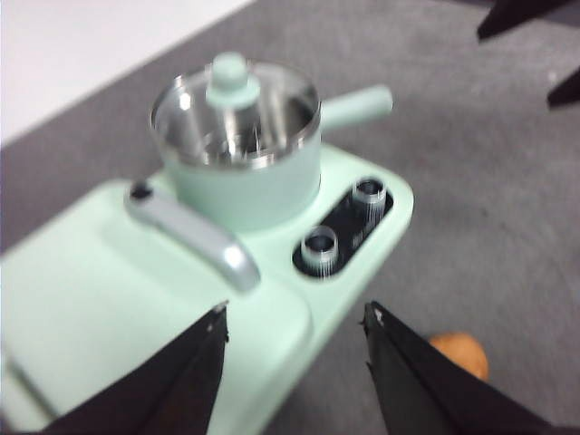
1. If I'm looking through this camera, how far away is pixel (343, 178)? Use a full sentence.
The z-distance from the camera to pixel (343, 178) is 44.2 cm.
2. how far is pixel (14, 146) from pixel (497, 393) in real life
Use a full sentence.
A string stretched from pixel (497, 393) to pixel (14, 146) would measure 72.8 cm.
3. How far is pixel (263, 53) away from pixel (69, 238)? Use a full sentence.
Measured point to point, pixel (263, 53) and pixel (69, 238) are 52.5 cm apart.
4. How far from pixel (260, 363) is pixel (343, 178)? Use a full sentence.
Pixel (343, 178) and pixel (260, 363) are 22.6 cm apart.
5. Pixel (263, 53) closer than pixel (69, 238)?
no
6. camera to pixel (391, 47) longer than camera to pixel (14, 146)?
yes
